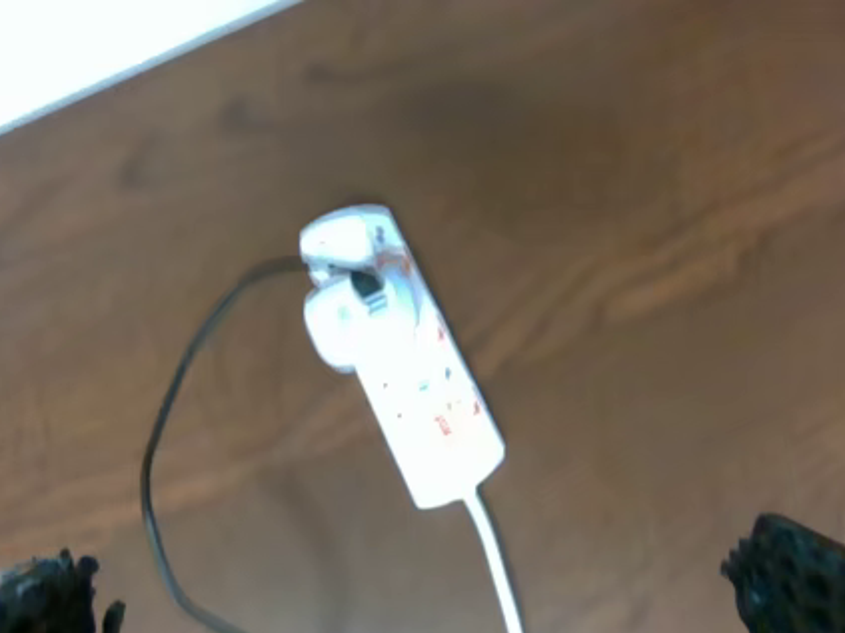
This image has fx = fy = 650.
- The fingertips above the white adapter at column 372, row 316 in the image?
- No.
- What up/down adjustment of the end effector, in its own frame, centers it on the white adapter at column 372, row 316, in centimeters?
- Down 7.2 cm.
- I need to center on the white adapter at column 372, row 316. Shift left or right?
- Left.
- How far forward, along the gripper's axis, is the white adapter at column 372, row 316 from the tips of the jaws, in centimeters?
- 30.0 cm.
